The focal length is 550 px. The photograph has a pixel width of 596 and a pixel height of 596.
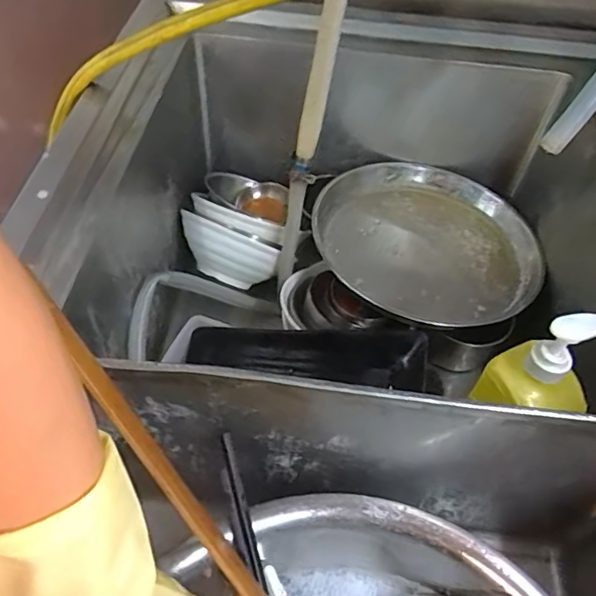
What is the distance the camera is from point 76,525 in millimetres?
283

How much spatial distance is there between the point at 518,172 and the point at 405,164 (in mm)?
169

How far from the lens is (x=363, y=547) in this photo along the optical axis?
0.511m

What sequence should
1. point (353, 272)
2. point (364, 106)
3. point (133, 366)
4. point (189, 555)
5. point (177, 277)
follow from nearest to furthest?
point (133, 366)
point (189, 555)
point (177, 277)
point (353, 272)
point (364, 106)

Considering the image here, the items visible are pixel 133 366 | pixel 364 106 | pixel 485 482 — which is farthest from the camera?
pixel 364 106

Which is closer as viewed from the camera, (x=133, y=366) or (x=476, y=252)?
(x=133, y=366)

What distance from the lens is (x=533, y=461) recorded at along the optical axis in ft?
1.531

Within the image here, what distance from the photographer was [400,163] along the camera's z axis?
852 millimetres

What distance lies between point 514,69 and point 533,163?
141 millimetres

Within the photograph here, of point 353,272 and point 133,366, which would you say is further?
point 353,272

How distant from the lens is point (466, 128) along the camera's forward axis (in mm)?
794

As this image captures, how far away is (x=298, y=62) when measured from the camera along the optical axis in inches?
28.18

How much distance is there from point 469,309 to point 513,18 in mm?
441

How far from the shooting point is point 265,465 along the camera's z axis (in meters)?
0.519

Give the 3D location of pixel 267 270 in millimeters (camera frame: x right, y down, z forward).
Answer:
(-42, -38, 741)

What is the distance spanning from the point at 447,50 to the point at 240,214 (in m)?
0.366

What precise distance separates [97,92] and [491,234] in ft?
1.842

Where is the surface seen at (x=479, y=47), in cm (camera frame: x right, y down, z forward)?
(25.1, -34.7, 75.7)

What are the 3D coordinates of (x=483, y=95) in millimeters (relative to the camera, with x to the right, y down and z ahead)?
(254, -278, 748)

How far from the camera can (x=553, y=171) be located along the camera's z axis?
31.58 inches

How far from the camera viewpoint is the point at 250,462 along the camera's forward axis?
52.5 cm

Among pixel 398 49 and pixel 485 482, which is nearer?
pixel 485 482

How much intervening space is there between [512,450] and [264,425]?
209mm
